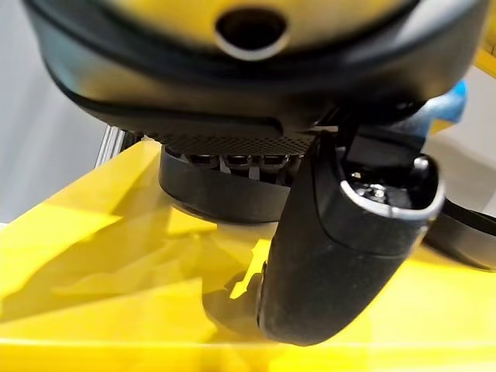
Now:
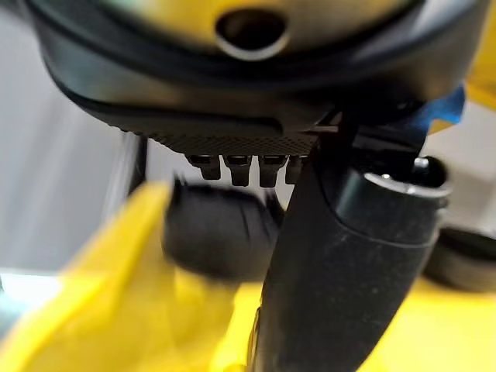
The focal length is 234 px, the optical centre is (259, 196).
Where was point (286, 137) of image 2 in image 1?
on the gripper
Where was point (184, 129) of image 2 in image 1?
on the gripper
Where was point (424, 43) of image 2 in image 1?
on the gripper
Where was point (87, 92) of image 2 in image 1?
on the gripper
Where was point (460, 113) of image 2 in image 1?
on the gripper
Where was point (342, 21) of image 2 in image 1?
on the gripper
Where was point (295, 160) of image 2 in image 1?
on the gripper
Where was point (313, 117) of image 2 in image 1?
on the gripper
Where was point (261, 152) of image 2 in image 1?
on the gripper
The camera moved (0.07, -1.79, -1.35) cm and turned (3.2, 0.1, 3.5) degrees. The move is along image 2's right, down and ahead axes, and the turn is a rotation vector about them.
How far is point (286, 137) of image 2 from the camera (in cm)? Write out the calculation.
In image 1: it moves with the camera, so can't triangulate
Estimated depth ≈ 7.4 cm
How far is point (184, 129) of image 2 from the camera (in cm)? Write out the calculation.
In image 1: it moves with the camera, so can't triangulate
Estimated depth ≈ 6.8 cm
